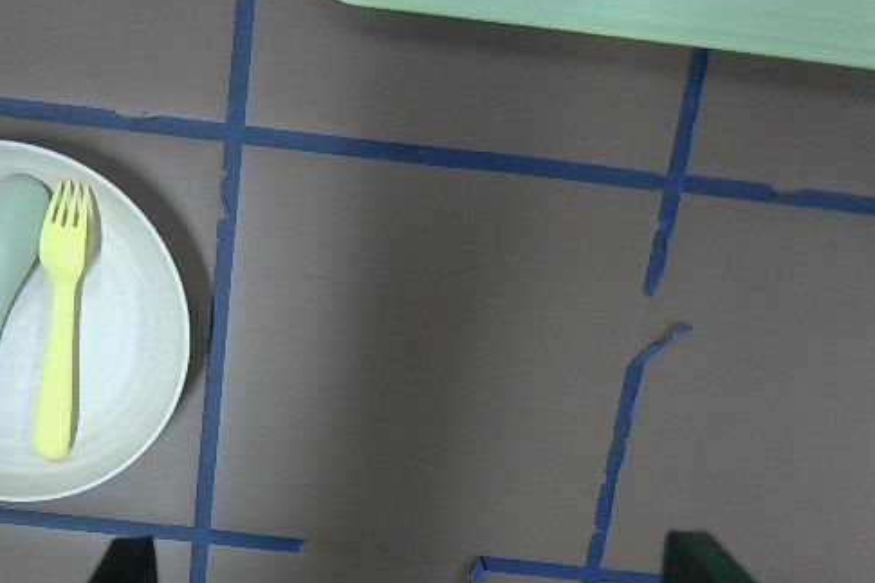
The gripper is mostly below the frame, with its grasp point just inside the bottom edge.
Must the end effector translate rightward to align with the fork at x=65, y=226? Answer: no
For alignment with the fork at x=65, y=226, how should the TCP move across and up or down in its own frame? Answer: left 165mm, then up 44mm
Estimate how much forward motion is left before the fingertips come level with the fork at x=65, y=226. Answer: 293mm
